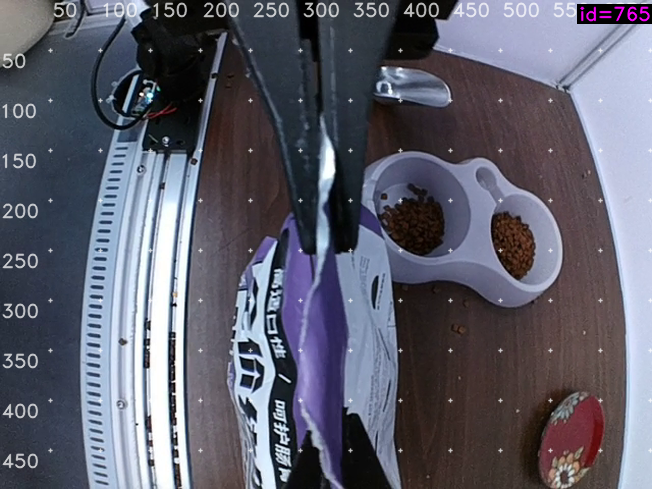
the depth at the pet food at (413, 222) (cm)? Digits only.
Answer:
40.4
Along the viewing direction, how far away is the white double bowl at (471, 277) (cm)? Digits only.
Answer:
39.4
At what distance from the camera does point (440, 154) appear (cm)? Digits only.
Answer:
46.2
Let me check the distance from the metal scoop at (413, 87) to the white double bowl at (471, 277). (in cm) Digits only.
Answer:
25.8
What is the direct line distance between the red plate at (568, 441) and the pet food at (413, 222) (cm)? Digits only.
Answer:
41.8
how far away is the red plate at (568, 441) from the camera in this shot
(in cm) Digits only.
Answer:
37.5
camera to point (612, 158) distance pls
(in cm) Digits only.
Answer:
52.0
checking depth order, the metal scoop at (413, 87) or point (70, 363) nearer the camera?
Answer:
point (70, 363)
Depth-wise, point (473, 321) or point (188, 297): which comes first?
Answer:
point (188, 297)
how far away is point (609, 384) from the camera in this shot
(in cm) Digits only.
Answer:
42.2
